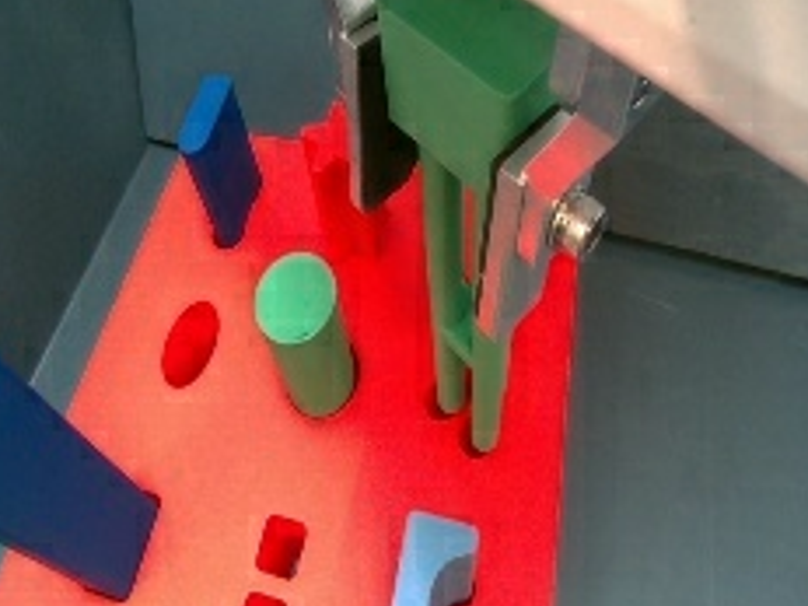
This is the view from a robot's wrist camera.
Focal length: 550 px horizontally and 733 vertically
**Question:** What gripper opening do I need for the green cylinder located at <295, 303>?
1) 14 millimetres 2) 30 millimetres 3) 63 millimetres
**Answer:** 2

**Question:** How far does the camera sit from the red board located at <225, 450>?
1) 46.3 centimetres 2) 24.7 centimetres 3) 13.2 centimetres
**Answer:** 2

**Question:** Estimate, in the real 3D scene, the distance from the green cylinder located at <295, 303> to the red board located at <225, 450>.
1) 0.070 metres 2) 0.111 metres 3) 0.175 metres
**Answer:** 1

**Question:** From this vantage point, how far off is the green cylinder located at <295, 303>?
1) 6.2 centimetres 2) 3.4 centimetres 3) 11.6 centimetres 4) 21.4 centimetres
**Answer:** 4

